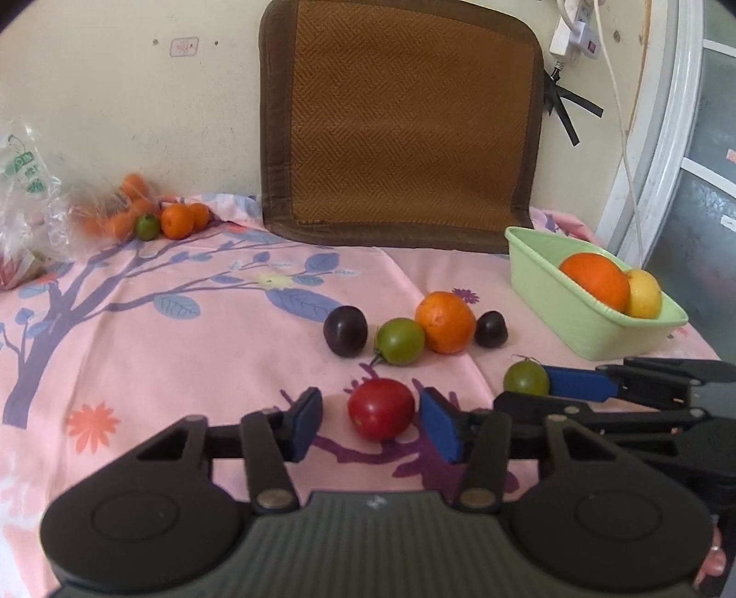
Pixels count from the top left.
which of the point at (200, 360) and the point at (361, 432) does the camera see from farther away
the point at (200, 360)
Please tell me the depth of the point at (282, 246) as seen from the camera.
32.6 cm
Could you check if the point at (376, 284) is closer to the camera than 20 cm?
no
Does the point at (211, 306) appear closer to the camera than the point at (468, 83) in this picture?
yes
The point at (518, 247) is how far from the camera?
28.9 cm
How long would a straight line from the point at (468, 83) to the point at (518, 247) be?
24.6 cm
